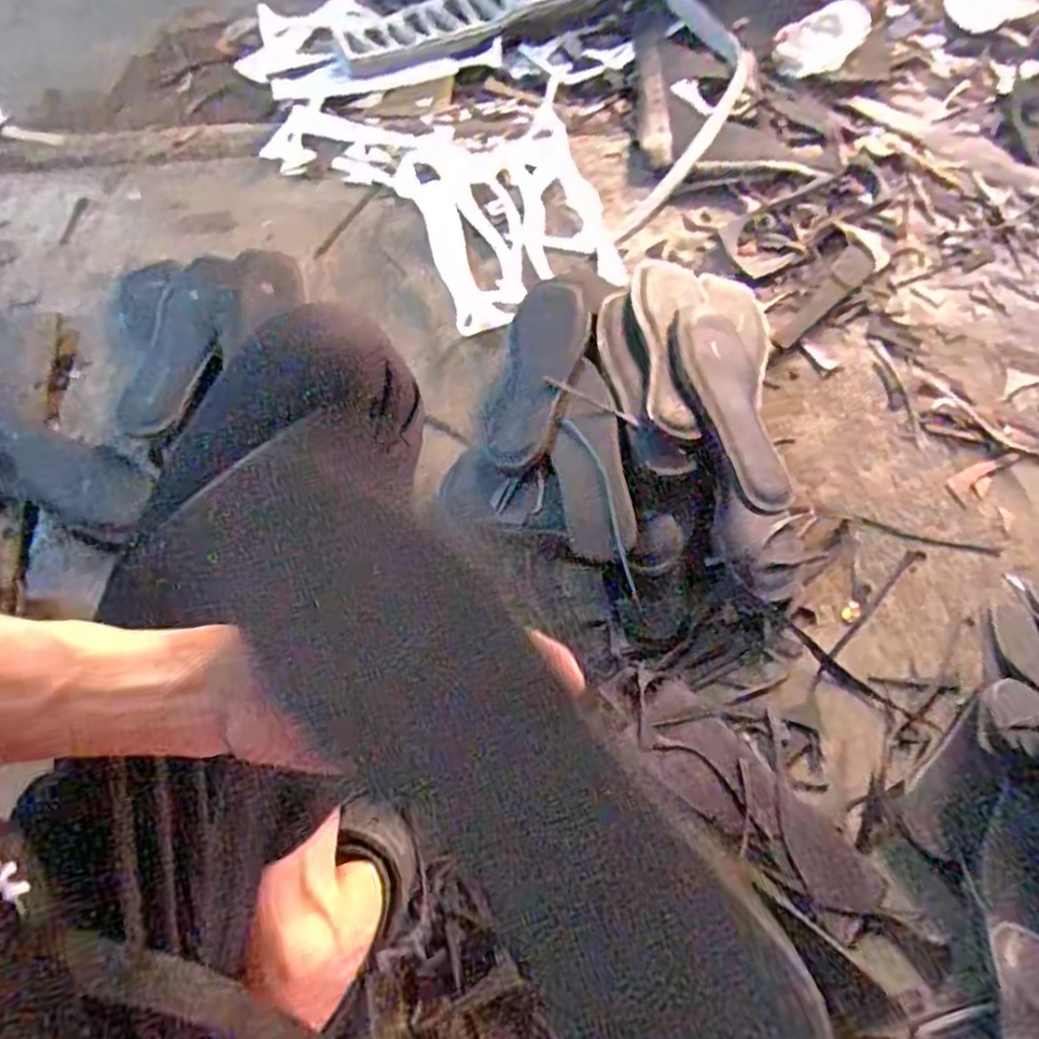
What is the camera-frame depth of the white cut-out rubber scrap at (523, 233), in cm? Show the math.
Opposite edges: (431, 134), (502, 327)
True size parallel to the image plane ≈ 27.1 cm
Size in the image = √((502 - 431)² + (327 - 134)²) = 206 px
Focal length ≈ 730 px
Depth = focal length · true size / size in the image = 730 · 27.1 / 206 = 96.0 cm
